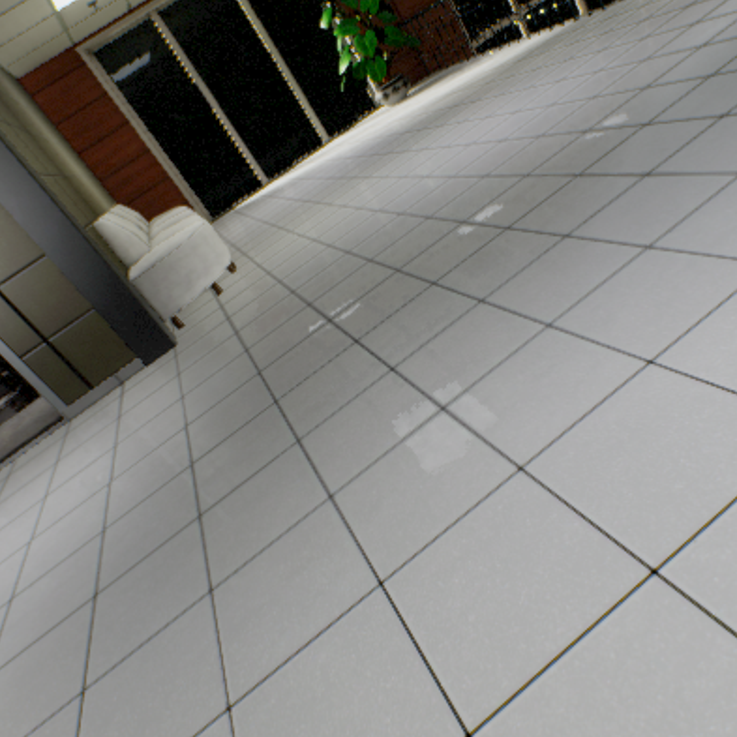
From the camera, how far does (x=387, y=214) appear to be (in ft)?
15.4

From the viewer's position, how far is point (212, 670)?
1.74 metres

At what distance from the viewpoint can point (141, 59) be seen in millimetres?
9821

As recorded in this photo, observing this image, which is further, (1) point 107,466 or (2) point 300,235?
(2) point 300,235

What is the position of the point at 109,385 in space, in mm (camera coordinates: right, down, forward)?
(-2084, 131, 4924)

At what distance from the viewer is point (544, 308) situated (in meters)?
2.30

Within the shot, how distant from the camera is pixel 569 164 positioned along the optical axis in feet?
11.2

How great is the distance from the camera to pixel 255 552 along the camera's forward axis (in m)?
2.07

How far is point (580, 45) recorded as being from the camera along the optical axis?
19.2 ft

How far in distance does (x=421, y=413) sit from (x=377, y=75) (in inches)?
345

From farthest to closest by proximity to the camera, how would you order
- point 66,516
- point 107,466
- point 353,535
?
point 107,466 > point 66,516 > point 353,535

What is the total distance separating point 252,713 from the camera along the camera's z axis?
1.53 m

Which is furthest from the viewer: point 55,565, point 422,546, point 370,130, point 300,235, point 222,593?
point 370,130

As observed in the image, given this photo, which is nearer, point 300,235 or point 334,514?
point 334,514

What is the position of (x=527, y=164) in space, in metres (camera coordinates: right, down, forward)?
(1.03, -1.32, 3.81)

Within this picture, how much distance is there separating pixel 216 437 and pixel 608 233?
2069 mm

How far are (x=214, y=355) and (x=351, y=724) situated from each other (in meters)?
3.15

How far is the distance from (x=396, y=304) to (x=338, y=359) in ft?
1.44

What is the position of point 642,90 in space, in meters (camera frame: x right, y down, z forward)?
(1.74, -1.77, 3.73)

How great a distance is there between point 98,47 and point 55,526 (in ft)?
29.6

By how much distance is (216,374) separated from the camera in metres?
3.84

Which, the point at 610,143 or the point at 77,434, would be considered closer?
the point at 610,143

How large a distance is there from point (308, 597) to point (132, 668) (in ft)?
2.21
